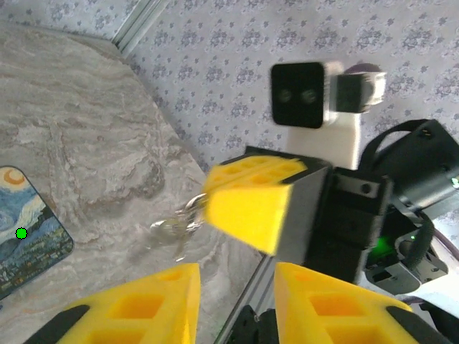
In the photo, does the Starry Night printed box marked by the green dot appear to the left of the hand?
Yes
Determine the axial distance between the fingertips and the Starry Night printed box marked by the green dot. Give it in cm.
17.4cm
